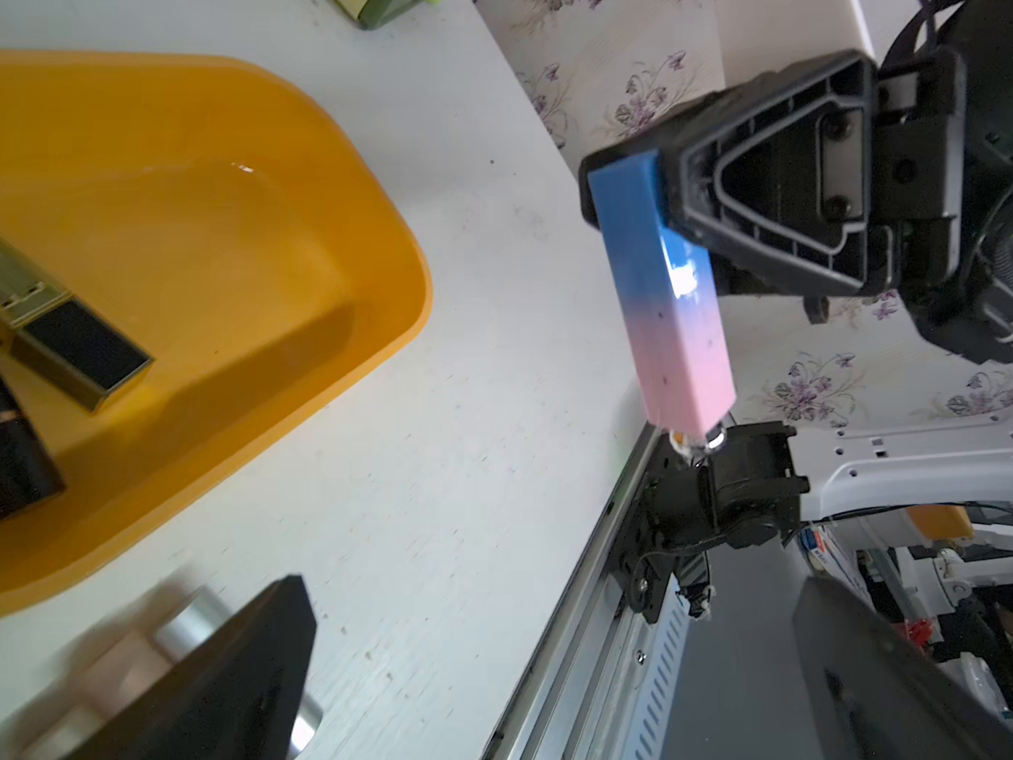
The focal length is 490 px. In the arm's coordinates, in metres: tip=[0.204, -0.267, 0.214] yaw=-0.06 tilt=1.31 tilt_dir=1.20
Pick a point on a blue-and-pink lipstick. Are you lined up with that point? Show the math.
Blue-and-pink lipstick: at (667, 305)
Going straight down, the gripper lands at: (202, 687)
Error right in the picture ≈ 0.004 m
Error up in the picture ≈ 0.058 m
Picture right, in the arm's axes = (cos(yaw), sin(yaw)) = (cos(-0.06), sin(-0.06)) = (0.998, -0.060)
Picture up, in the arm's axes = (-sin(yaw), cos(yaw)) = (0.060, 0.998)
Move = error right * picture right + error up * picture up = 0.004 * (0.998, -0.060) + 0.058 * (0.060, 0.998) = (0.007, 0.058) m
New position = tip + move = (0.204, -0.267) + (0.007, 0.058) = (0.211, -0.209) m
Distance to move = sqrt(0.007^2 + 0.058^2) = 0.058 m
Lined up (within 0.02 m)? 0.058 >= 0.02, so no
